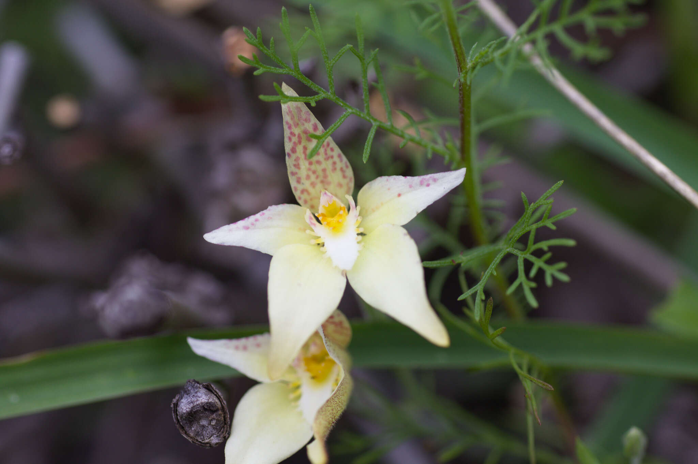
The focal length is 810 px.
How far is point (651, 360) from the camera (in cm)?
12.8
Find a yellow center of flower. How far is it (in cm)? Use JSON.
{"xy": [317, 360], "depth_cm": 10.3}
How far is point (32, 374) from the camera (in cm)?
11.4
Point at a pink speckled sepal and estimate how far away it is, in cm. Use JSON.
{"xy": [316, 167], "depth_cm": 9.4}
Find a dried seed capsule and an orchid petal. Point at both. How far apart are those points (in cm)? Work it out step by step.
Dried seed capsule: at (201, 414), depth ≈ 9.2 cm
Orchid petal: at (299, 300), depth ≈ 8.6 cm
Offset in the image plane ≈ 1.7 cm
Depth offset = 9.2 - 8.6 = 0.6 cm
Straight-line distance = √(offset in the image plane² + depth offset²) = √(1.7² + 0.6²) = 1.8 cm
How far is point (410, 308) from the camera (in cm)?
8.3
